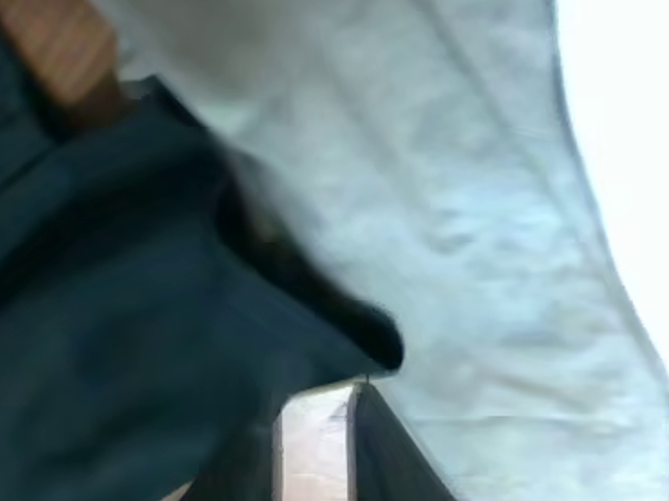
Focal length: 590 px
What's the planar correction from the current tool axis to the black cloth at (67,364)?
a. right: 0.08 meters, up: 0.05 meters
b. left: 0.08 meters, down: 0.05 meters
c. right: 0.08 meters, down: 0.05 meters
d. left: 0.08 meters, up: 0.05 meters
b
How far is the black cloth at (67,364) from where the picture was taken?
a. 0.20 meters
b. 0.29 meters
a
